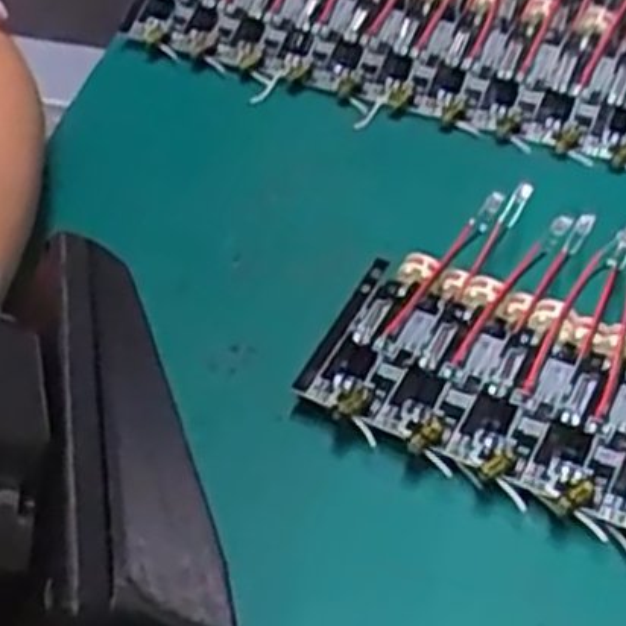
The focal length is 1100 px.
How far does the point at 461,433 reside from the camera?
0.718 feet

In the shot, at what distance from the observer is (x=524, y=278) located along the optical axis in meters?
0.24

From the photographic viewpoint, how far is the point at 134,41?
0.34m

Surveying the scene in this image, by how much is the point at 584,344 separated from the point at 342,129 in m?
0.11

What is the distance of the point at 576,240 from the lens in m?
0.25

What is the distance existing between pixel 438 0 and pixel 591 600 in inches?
7.50

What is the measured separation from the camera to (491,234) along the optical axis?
255 millimetres

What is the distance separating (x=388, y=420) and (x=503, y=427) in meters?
0.02

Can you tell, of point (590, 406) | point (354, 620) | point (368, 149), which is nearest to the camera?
point (354, 620)

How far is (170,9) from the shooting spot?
337 millimetres

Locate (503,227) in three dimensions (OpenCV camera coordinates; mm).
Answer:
(44, -20, 257)

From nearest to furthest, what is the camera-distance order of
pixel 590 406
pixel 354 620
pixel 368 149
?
pixel 354 620 → pixel 590 406 → pixel 368 149

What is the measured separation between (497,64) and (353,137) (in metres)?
0.05

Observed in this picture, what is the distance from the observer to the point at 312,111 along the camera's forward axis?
0.32m

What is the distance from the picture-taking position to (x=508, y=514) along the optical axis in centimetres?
21.6

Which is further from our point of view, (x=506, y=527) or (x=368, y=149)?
(x=368, y=149)

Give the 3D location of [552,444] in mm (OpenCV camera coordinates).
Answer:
(47, 26, 218)

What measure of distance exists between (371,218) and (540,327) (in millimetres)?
62

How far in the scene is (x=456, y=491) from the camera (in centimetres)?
22.0

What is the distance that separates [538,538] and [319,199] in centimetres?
11.6

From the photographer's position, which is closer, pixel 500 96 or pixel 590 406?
pixel 590 406

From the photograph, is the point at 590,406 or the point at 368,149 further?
the point at 368,149

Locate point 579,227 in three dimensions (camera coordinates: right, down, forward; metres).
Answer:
(0.061, -0.020, 0.254)
